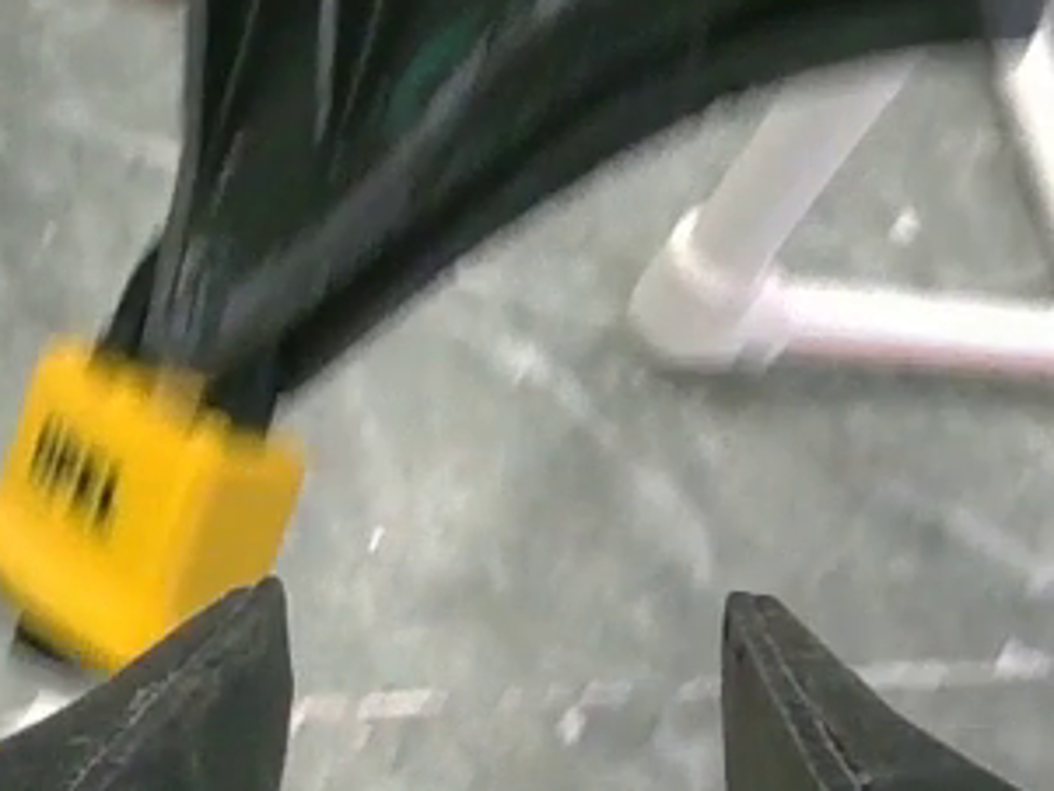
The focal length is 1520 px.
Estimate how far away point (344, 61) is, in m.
0.196
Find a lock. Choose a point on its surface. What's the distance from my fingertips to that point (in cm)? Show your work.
Where the fingertips would meet: at (497, 629), depth ≈ 14.9 cm
Lock: at (131, 502), depth ≈ 20.8 cm
Forward = object depth - fingertip depth = 20.8 - 14.9 = 5.9 cm
Right of the fingertips ≈ -5.2 cm
Down from the fingertips ≈ -1.0 cm
Distance = √(forward² + right² + down²) = √(5.9² + (-5.2)² + (-1.0)²) = 7.9 cm
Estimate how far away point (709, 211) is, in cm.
46.1
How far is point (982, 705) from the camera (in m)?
0.486
